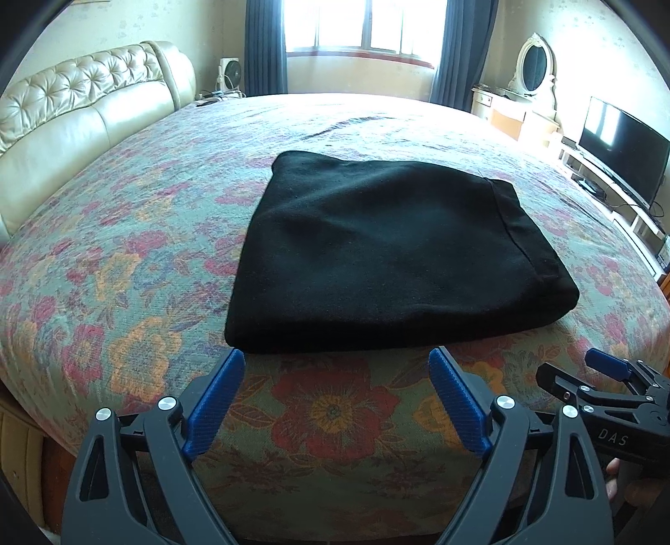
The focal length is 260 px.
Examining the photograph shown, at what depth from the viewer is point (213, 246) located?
0.239 meters

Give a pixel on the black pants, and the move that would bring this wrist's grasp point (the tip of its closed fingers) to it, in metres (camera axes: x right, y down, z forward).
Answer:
[389,251], offset (0.037, -0.055, 0.044)

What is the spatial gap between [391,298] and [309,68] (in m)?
3.139

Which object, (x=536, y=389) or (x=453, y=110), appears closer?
(x=536, y=389)

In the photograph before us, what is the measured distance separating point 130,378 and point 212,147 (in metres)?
0.528

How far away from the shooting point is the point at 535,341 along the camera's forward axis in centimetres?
17.5

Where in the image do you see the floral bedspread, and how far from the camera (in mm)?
[138,251], 235 mm

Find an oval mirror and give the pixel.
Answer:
[532,67]

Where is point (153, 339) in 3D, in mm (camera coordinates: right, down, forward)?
(-145, 47, 163)

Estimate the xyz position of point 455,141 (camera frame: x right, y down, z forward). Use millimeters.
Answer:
(345, -400, 604)

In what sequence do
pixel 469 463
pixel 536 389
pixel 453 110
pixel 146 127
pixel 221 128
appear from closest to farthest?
pixel 469 463 < pixel 536 389 < pixel 221 128 < pixel 146 127 < pixel 453 110

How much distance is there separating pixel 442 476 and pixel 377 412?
0.062m

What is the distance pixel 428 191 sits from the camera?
22.7cm

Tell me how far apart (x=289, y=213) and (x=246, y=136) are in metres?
0.487

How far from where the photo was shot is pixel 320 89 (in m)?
2.336

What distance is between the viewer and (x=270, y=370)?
15.6 centimetres

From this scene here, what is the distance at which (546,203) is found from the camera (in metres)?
0.390

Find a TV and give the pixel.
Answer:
[619,146]

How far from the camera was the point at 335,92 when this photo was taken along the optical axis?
2377mm

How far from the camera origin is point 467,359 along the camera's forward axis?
0.545ft

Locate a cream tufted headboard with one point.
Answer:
(84, 112)

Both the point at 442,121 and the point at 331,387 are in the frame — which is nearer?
the point at 331,387
